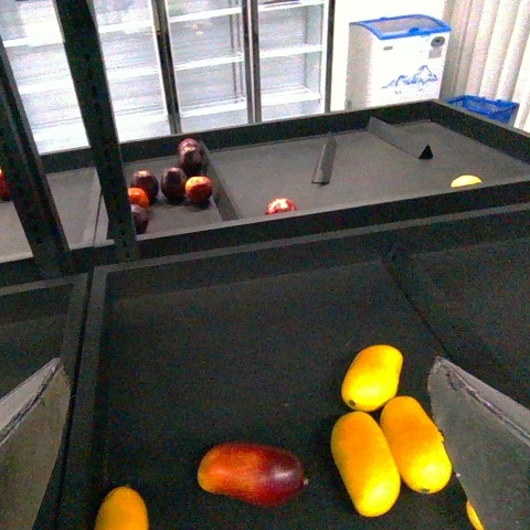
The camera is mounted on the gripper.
Question: how far away is the dark post @ (96, 120) from the camera in this shot
Use meters. Roughly is fine. (Use 'missing' if it's out of view.)
Answer: 0.73 meters.

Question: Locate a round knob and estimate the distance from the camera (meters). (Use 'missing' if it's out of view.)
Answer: missing

Question: Give a pixel on a red-orange mango, and its distance along the optical axis in meters. (Use 'missing' if it's out of view.)
Answer: (251, 472), 0.49 meters

